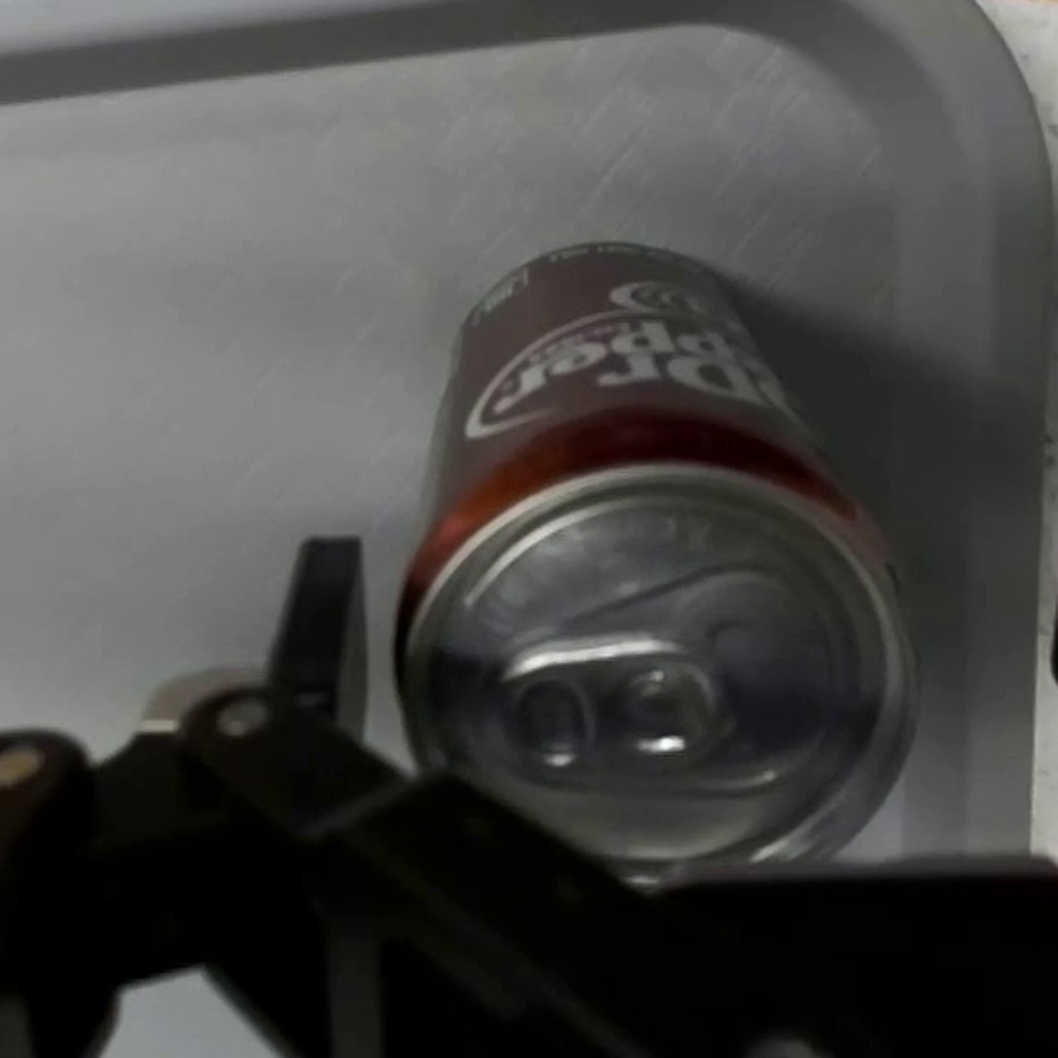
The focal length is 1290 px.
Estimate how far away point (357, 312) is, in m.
0.231
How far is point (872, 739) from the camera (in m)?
0.139
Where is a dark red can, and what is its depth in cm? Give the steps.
Position in the image: (649, 631)
Endpoints: (429, 517), (900, 617)
Apparent size = sqrt((900 - 429)**2 + (617 - 517)**2) = 481 px
Actual size ~ 5.0 cm
Depth = focal length * actual size / apparent size = 1290 * 5.0 / 481 = 13.4 cm
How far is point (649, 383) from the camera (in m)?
0.148
